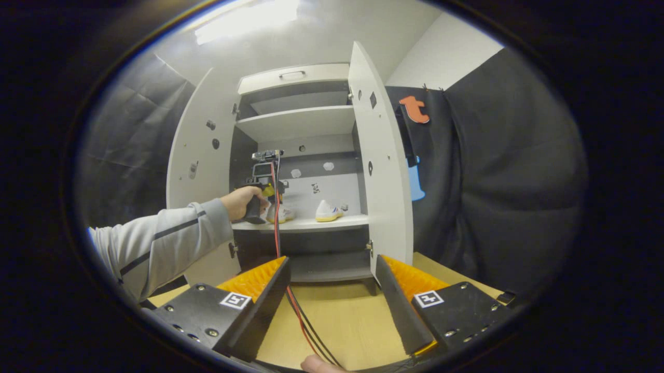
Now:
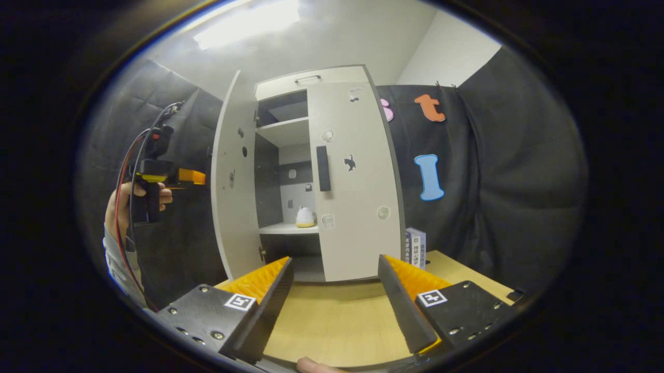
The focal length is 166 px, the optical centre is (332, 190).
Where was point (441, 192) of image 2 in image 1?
[422, 194]
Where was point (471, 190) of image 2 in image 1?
[453, 192]
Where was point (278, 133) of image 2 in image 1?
[257, 127]
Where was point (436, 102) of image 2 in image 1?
[421, 104]
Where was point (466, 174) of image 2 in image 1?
[448, 175]
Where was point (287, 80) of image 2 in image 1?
[272, 74]
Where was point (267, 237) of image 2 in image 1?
[241, 232]
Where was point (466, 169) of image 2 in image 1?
[449, 170]
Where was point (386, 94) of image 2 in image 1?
hidden
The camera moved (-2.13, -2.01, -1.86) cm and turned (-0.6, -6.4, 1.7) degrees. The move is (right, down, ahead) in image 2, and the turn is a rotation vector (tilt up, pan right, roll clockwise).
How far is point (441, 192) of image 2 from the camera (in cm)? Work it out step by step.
In image 1: (422, 194)
Lens distortion: too large to triangulate
Depth by eye ≈ 87.6 cm
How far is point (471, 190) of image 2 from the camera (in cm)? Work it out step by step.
In image 1: (453, 192)
Lens distortion: too large to triangulate
Depth by eye ≈ 82.5 cm
